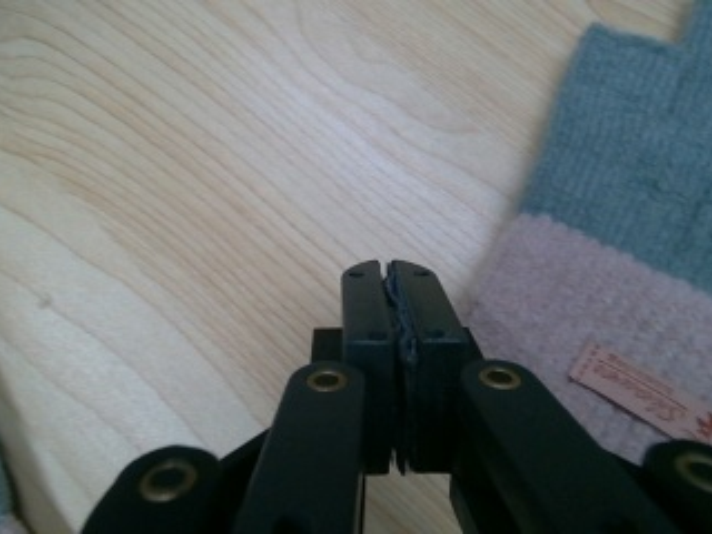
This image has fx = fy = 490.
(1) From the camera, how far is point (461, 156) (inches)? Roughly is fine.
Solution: 6 inches
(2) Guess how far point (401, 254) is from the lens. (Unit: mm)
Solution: 134 millimeters
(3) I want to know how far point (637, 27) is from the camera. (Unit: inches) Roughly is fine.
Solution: 6 inches
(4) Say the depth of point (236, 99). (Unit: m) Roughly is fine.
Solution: 0.15 meters
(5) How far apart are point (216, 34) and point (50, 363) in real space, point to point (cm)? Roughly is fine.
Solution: 11 centimeters
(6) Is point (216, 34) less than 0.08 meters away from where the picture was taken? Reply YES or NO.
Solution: NO
